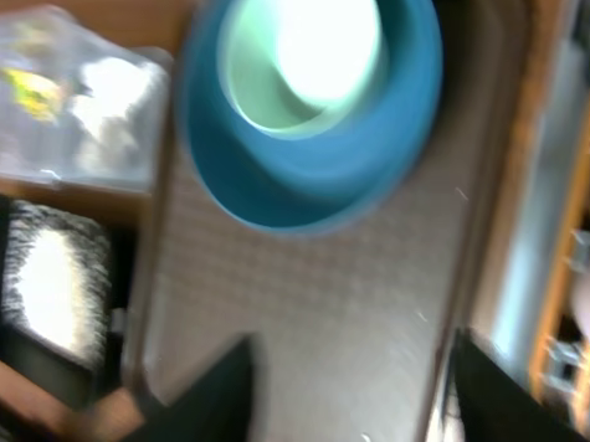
### Tell the distance of the fingers tips to the dark blue plate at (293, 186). (Unit: inches) No need to be exact. Number only.
9

